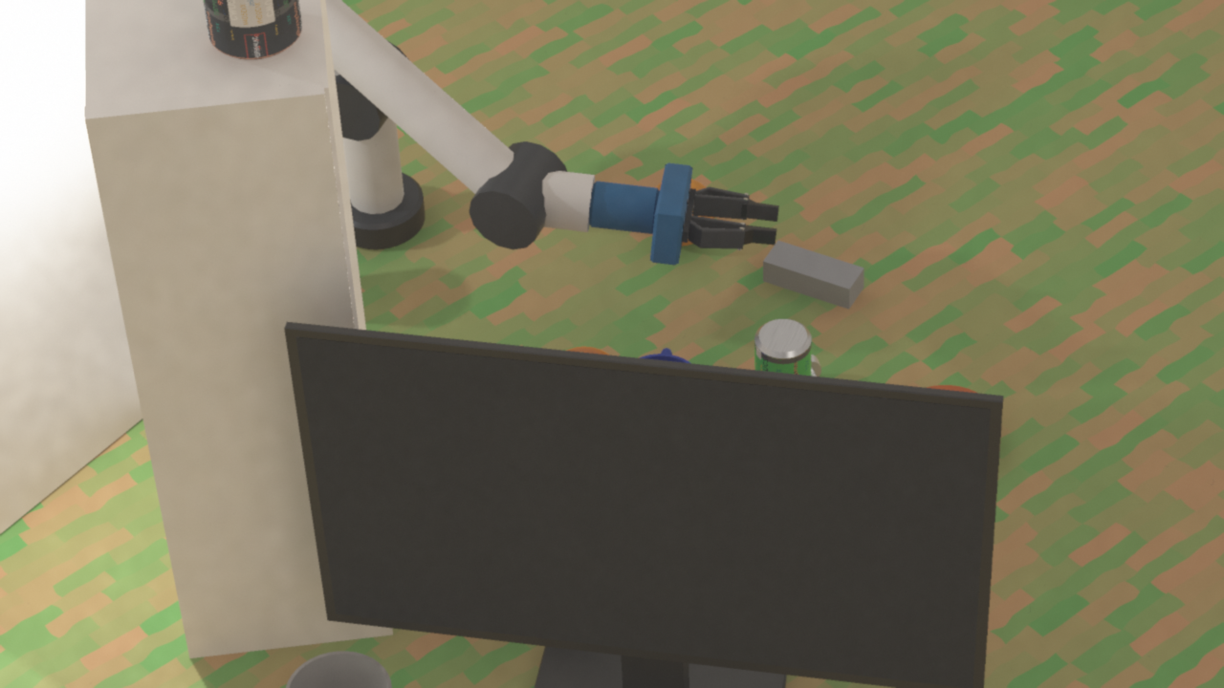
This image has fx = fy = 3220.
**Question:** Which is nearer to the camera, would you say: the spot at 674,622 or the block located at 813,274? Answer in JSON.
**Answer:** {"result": "spot at 674,622"}

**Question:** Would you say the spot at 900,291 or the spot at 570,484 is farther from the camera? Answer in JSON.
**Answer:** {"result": "spot at 900,291"}

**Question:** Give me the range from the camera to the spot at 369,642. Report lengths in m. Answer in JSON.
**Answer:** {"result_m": 2.92}

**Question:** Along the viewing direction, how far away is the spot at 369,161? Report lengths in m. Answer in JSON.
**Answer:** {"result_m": 3.24}

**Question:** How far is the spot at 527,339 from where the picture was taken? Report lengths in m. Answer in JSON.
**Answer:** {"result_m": 3.20}

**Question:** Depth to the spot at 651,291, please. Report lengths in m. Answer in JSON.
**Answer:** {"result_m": 3.24}

